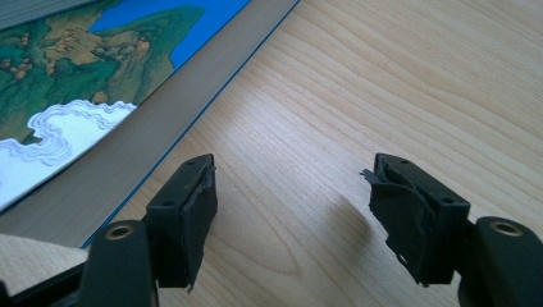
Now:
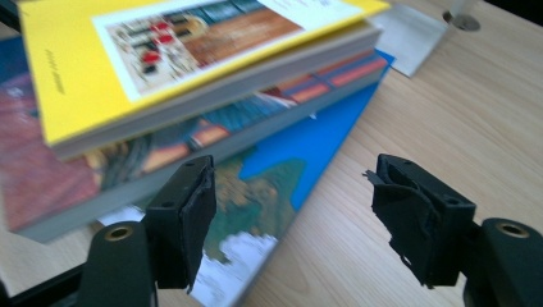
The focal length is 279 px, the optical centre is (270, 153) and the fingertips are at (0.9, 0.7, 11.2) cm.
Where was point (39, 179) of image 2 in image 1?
out of view
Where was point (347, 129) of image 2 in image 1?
out of view
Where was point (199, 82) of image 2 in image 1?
out of view
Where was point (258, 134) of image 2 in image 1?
out of view
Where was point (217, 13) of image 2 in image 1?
out of view
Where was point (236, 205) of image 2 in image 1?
[75, 64]
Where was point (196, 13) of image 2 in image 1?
out of view
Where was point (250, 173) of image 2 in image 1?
[110, 24]
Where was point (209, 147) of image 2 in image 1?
out of view
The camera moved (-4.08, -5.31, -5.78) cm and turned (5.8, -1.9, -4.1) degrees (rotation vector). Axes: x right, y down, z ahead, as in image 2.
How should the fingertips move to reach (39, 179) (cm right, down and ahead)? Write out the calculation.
Match in image 1: out of view, so can't triangulate
Depth ≈ 13.2 cm
Right of the camera ≈ -11.1 cm
Down from the camera ≈ 1.3 cm
From the fingertips = (right, down, depth) - fingertips = (-11.1, 1.3, 13.2) - (0.9, 0.7, 11.2) = (-12.0, 0.6, 2.0) cm
Is that point where the fingertips would close? no
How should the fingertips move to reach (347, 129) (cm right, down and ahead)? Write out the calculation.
Match in image 1: out of view, so can't triangulate
Depth ≈ 19.2 cm
Right of the camera = (x - centre x) · depth / focal length = (347 - 270) · 19.2 / 279 = 5.3 cm
Down from the camera = (y - centre y) · depth / focal length = (129 - 153) · 19.2 / 279 = -1.7 cm
From the fingertips = (right, down, depth) - fingertips = (5.3, -1.7, 19.2) - (0.9, 0.7, 11.2) = (4.4, -2.4, 8.0) cm
Is that point where the fingertips would close? no
